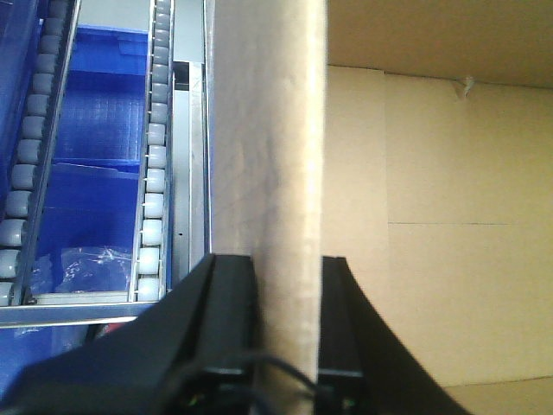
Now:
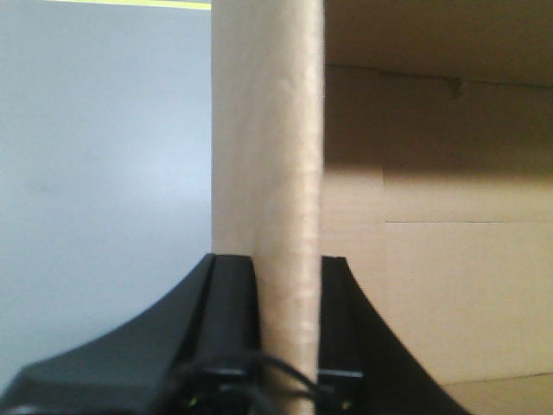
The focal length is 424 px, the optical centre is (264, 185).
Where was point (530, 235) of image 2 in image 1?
[536, 240]
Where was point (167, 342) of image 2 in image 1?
on the gripper
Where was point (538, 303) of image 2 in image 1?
[544, 308]
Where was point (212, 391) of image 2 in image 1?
on the gripper
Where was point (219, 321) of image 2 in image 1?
on the gripper
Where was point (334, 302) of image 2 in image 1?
on the gripper
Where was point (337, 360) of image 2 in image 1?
on the gripper
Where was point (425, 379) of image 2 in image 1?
on the gripper
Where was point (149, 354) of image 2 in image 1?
on the gripper
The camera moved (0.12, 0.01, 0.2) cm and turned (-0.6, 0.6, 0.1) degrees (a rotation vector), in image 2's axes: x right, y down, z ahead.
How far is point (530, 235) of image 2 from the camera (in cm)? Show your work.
Match in image 1: (536, 240)
Lens distortion: small
Corrected for the turn = (536, 240) rotated by (0.6, -0.6, -0.1) degrees = (530, 235)
Disparity in x = 530 - 530 = 0 px, too small to triangulate
Depth by eye ≈ 37.7 cm
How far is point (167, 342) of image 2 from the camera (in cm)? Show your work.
Match in image 1: it moves with the camera, so can't triangulate
Depth by eye ≈ 7.1 cm
